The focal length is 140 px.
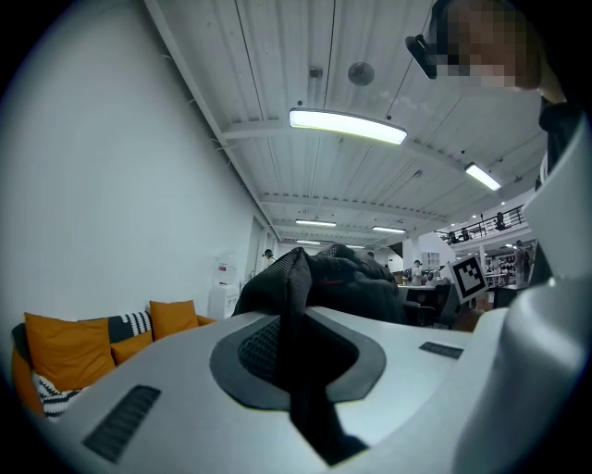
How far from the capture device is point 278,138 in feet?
5.600

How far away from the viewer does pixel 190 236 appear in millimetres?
1406

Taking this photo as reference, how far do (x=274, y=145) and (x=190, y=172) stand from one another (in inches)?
47.87

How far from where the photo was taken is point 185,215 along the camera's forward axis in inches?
51.32

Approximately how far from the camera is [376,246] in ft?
16.434

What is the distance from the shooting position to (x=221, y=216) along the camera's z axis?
205.7 centimetres

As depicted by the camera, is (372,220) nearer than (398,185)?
No

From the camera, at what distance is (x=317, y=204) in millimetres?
3243

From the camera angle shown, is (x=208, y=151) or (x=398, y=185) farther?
(x=398, y=185)

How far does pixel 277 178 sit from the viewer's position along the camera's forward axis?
2.658 metres

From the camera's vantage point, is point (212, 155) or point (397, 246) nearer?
point (212, 155)

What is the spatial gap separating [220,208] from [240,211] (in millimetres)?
772

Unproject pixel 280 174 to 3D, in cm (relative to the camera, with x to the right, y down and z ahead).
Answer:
(-23.9, -119.8, 253.2)

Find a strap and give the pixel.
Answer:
[294, 305]

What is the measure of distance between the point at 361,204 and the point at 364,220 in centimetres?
129.8

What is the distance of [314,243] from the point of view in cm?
539.3

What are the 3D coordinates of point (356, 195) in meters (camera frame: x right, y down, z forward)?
(1.453, -0.953, 2.987)

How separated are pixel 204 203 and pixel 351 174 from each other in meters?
2.398
